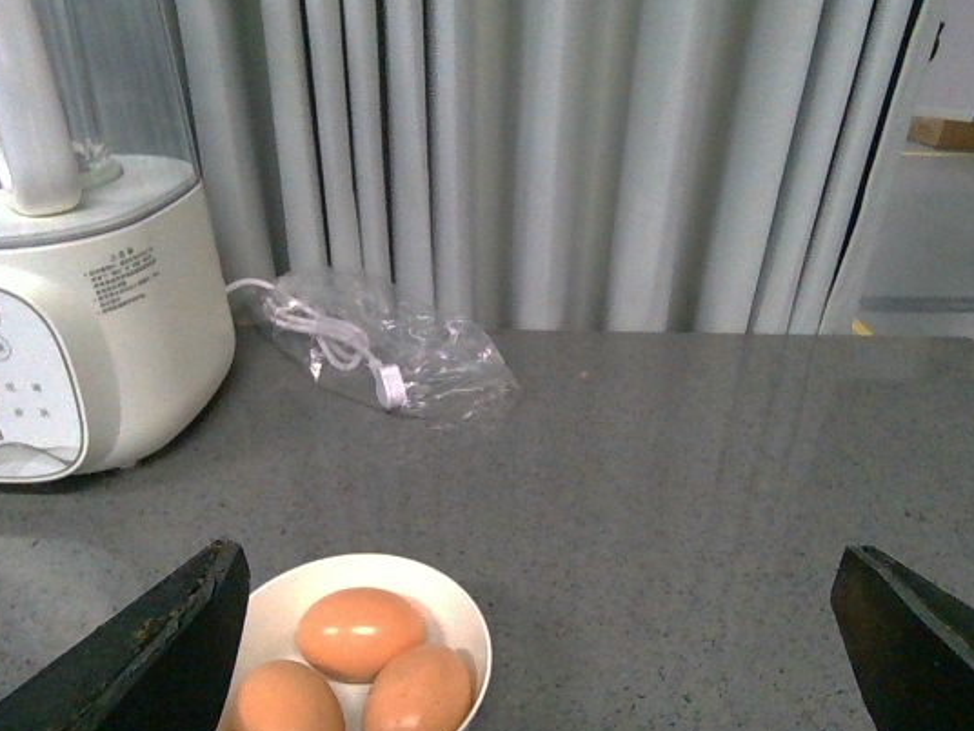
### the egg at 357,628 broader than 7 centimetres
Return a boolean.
false

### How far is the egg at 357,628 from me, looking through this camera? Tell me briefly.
The distance from the camera to the egg at 357,628 is 32.0 centimetres.

